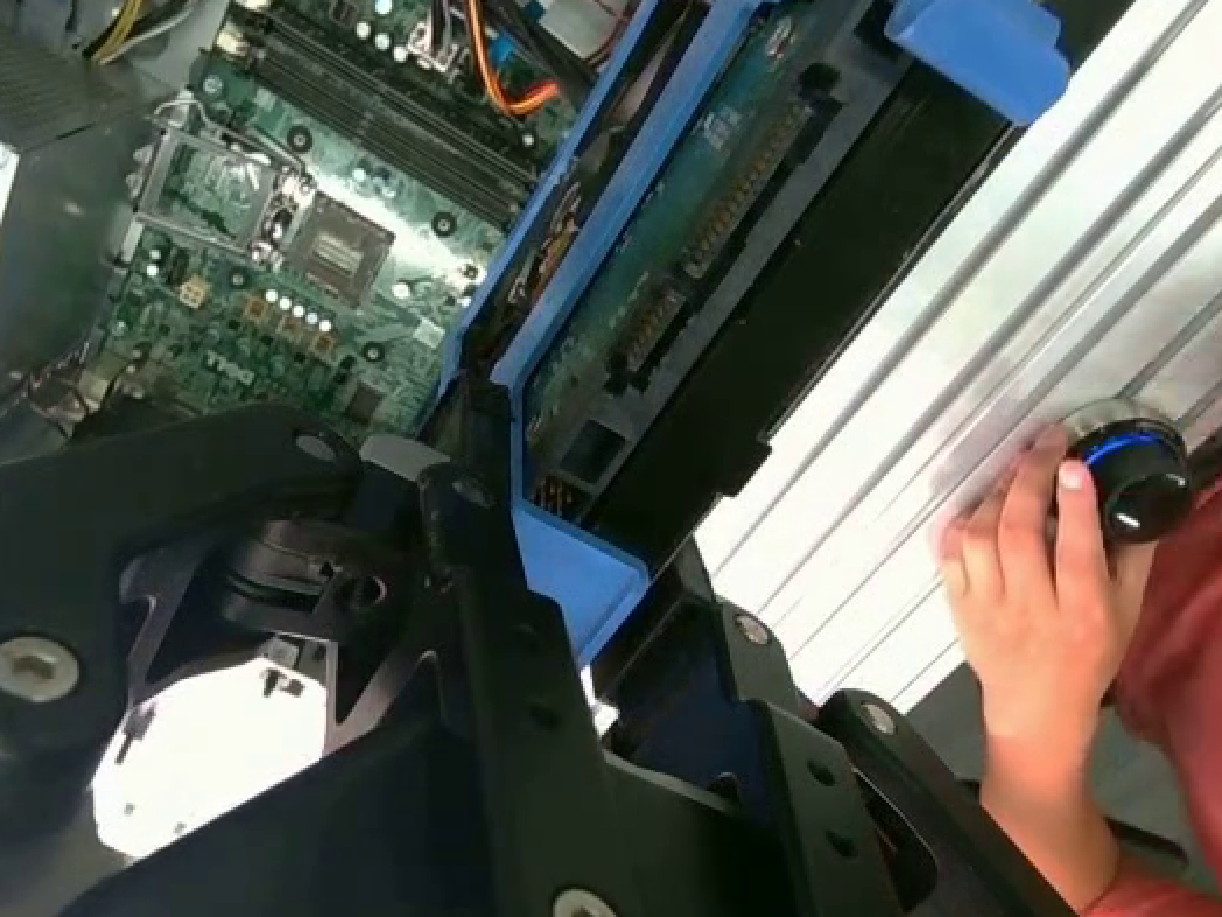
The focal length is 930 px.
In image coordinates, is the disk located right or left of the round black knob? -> left
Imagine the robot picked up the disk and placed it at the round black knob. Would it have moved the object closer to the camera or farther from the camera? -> farther
